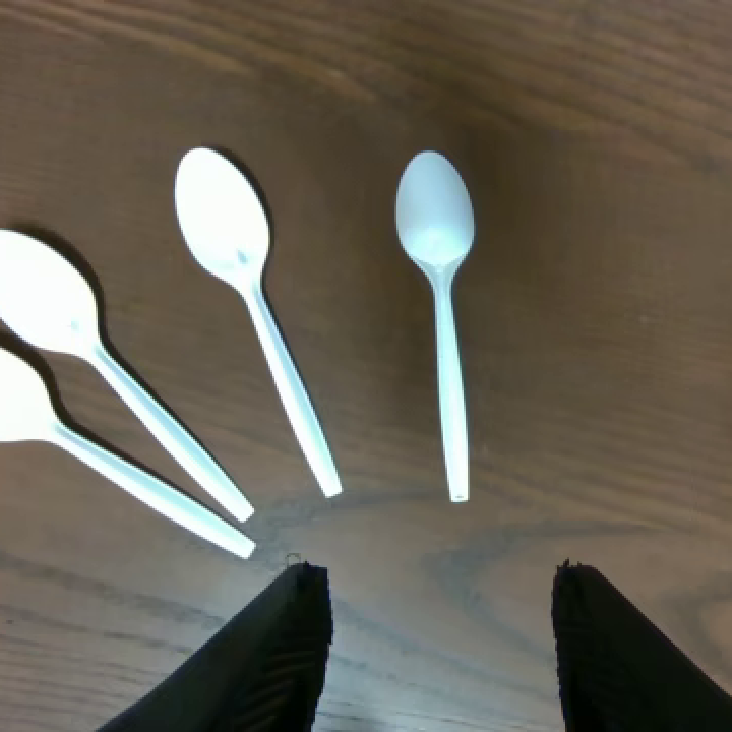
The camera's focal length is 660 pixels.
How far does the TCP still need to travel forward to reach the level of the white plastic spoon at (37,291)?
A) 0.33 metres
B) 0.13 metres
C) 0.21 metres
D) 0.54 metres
C
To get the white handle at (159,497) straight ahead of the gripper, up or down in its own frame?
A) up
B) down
B
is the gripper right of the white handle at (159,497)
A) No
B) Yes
B
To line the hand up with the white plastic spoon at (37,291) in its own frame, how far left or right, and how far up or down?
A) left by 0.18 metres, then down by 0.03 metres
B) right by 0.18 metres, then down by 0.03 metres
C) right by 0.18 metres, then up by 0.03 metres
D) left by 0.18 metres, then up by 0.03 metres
A
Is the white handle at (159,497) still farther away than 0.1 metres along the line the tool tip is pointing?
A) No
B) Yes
B
